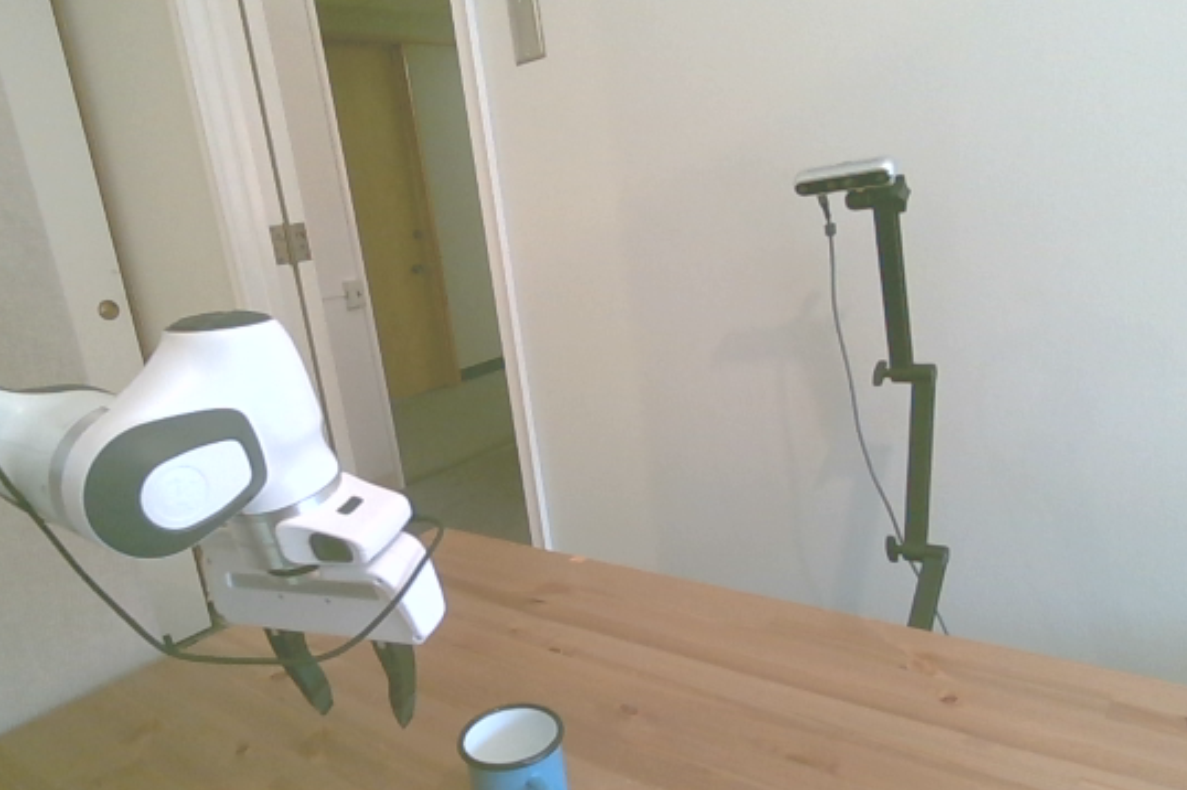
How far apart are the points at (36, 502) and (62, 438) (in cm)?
5.5
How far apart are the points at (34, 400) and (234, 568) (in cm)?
18.6
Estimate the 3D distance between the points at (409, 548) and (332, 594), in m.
0.073
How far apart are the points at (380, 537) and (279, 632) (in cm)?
16.6
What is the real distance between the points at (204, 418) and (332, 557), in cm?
13.3
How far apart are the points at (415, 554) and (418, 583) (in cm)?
2.1
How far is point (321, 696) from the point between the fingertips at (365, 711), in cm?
4.0
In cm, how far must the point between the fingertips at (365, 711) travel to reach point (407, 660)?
7.7
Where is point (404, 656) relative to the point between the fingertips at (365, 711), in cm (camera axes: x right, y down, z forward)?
4.1, -5.7, -4.3
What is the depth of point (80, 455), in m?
0.518
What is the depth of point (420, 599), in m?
0.630
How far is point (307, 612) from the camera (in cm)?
67.0
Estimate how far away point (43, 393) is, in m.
0.598
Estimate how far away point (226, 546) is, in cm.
67.4
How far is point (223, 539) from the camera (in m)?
0.683
